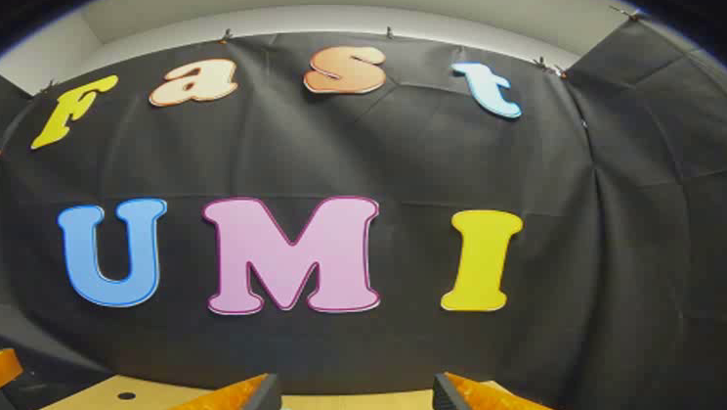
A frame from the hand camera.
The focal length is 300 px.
What distance separates the surface at (438,335) from the camera, in metres? Format: JSON
=> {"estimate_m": 0.652}
Please report the distance between the lens and the surface at (111,213). In metres, please. Format: JSON
=> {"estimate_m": 0.525}
Estimate how far the surface at (445,306) lies from the surface at (111,213) in the physical scene. In metres, please. Format: JSON
=> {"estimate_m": 0.883}
What's the range from the camera to the surface at (445,306), in metres? Format: JSON
=> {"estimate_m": 0.652}
How much distance separates the camera from the surface at (513,190), in metres? Format: JSON
=> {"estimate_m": 0.687}
For this image, determine the depth of the surface at (576,391). In metres, please. Format: JSON
=> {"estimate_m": 0.524}
How far is the surface at (576,391) away from the surface at (438,335), in metres? Format: JSON
=> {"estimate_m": 0.553}
Distance of the surface at (119,221) from the lens, in metres? Format: JSON
=> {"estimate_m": 0.530}
